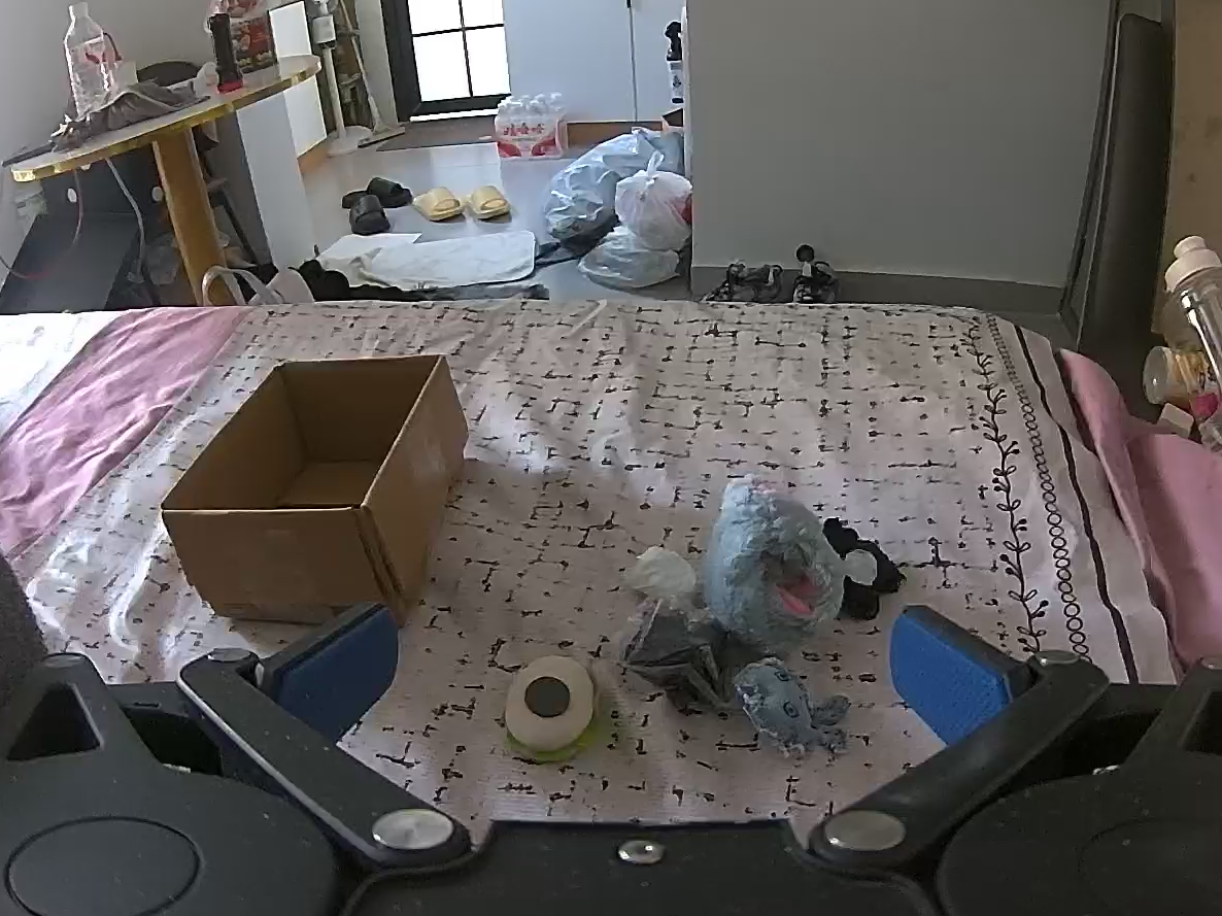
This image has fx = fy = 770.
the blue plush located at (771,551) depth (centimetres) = 43.2
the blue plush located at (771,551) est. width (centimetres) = 8.7
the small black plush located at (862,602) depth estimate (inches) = 18.6
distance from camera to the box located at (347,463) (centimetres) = 62.8
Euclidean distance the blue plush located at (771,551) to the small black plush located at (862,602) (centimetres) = 9.0
